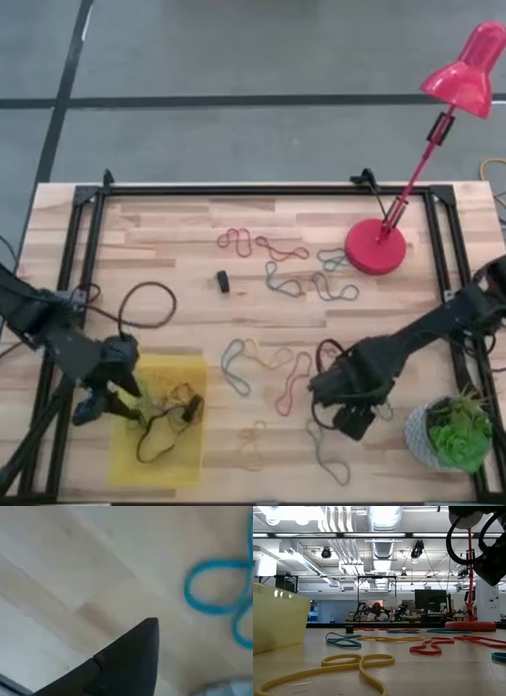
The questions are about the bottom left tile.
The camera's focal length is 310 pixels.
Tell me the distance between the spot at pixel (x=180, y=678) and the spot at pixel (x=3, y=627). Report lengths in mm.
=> Best guess: 108 mm.
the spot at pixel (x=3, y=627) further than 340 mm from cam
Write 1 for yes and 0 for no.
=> 0
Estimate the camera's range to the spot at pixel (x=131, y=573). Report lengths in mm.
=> I'd estimate 142 mm.
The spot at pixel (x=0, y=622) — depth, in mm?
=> Depth: 194 mm.
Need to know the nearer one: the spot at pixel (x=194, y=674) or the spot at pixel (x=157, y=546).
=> The spot at pixel (x=157, y=546) is closest.
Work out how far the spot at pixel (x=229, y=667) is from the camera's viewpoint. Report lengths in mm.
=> 175 mm.
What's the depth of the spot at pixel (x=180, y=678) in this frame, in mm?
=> It's about 195 mm away.
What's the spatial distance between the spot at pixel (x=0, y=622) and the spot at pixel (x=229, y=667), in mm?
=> ~132 mm
